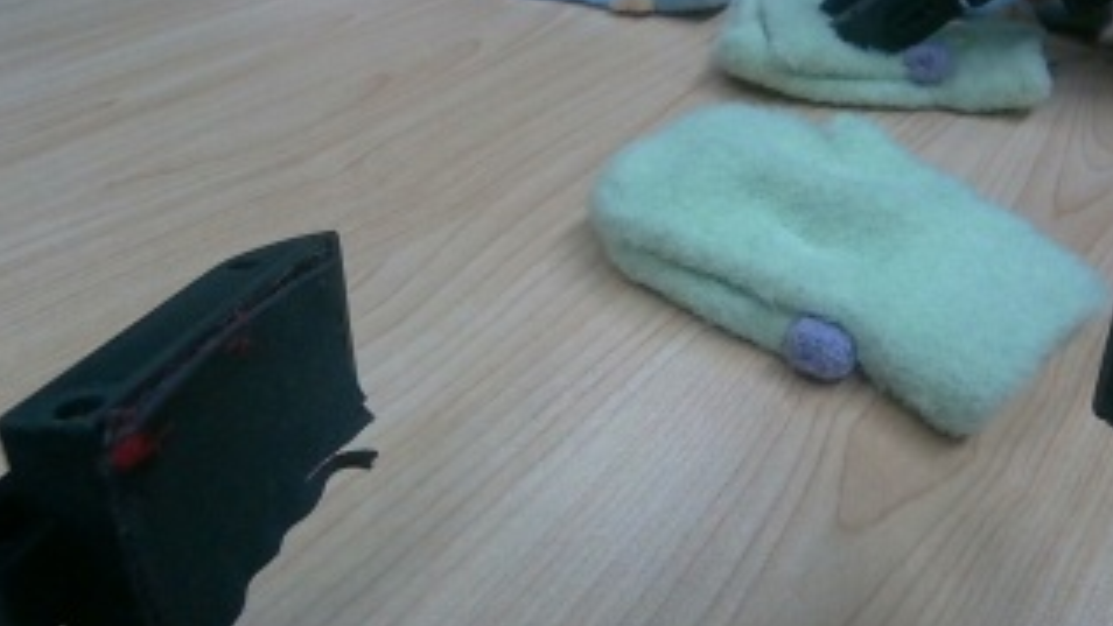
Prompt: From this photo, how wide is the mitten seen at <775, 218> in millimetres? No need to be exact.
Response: 105

